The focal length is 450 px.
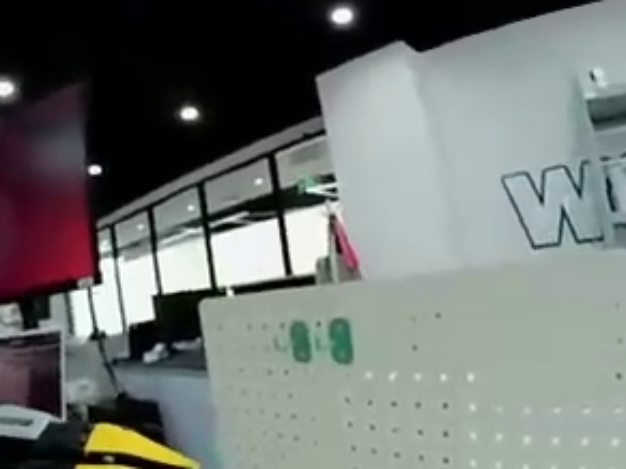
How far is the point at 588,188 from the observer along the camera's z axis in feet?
7.510

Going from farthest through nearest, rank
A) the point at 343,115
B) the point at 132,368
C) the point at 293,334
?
the point at 343,115
the point at 132,368
the point at 293,334

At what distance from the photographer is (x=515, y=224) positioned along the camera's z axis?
2568 millimetres

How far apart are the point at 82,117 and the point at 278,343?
48.8 cm

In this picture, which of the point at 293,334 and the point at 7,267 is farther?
the point at 7,267

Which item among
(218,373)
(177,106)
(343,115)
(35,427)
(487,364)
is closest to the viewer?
(35,427)

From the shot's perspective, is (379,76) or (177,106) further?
(177,106)

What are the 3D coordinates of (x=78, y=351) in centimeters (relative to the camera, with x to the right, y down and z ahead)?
(-265.2, 129.2, 454.8)

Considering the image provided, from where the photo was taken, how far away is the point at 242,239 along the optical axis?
457.4 cm

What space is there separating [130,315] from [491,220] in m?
4.613

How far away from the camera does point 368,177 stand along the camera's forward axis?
114.36 inches

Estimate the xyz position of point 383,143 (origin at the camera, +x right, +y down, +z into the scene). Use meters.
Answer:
(0.458, -0.584, 2.837)

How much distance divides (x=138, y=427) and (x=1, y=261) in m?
2.028

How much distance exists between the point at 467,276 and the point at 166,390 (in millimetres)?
2382

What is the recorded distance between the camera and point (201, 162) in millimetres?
4932

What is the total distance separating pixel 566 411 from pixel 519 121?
8.634ft

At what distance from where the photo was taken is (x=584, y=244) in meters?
2.304

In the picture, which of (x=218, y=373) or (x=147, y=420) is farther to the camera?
(x=147, y=420)

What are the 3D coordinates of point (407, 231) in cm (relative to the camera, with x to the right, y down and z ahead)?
(57.8, -3.0, 274.4)

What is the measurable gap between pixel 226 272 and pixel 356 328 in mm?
4386

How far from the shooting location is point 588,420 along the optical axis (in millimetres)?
284

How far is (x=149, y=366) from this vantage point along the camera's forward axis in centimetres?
256.0

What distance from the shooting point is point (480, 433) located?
339mm
